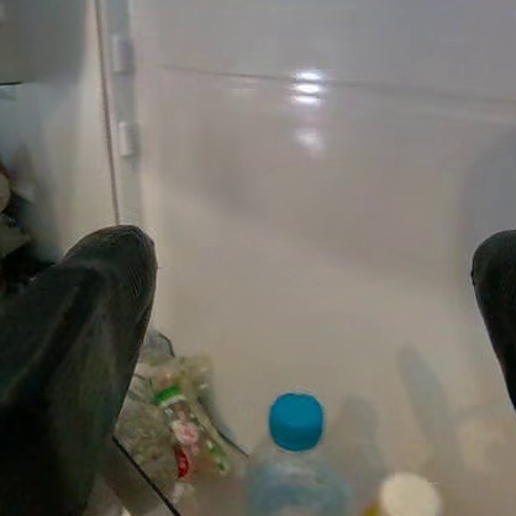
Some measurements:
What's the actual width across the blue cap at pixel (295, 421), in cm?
approx. 3.0 cm
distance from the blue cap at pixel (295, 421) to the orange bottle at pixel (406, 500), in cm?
approx. 6.4 cm
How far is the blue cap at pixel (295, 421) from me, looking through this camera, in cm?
approx. 26.2 cm
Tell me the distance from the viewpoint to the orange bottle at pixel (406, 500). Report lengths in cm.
approx. 23.8 cm
